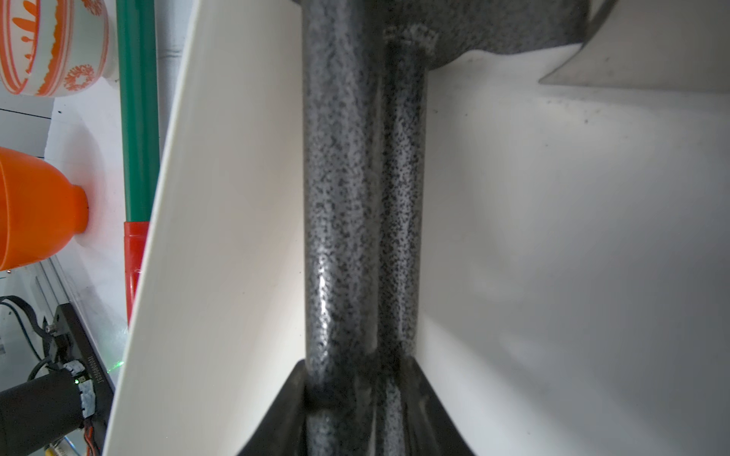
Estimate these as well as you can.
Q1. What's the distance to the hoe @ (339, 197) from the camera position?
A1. Its depth is about 0.062 m.

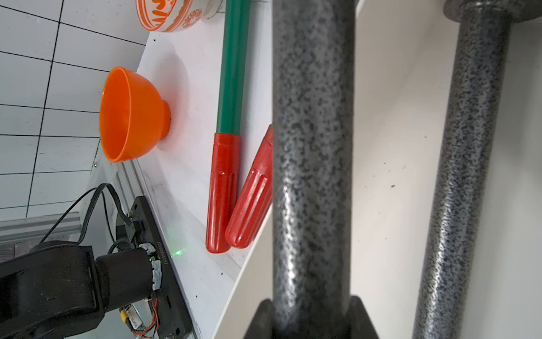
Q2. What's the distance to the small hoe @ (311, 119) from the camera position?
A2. Its depth is about 0.067 m.

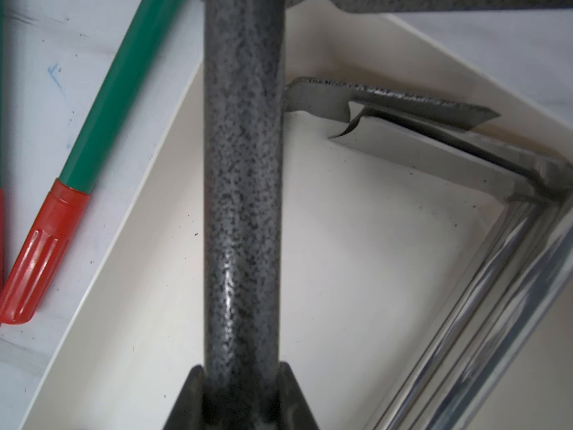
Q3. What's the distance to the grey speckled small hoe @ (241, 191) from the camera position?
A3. Its depth is about 0.070 m.

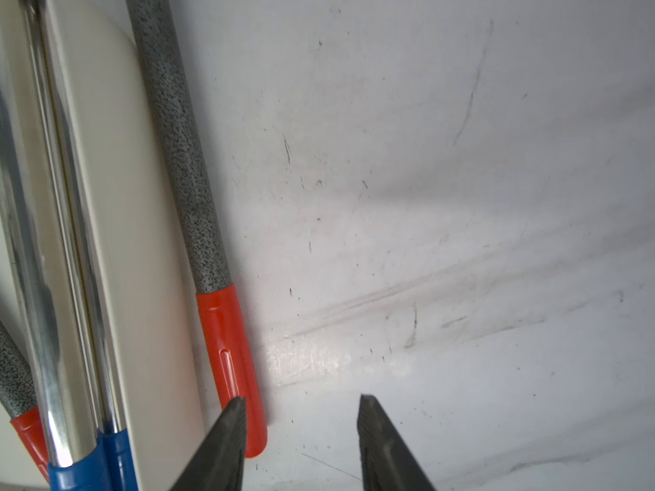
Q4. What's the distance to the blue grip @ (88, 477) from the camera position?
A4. Its depth is about 0.145 m.

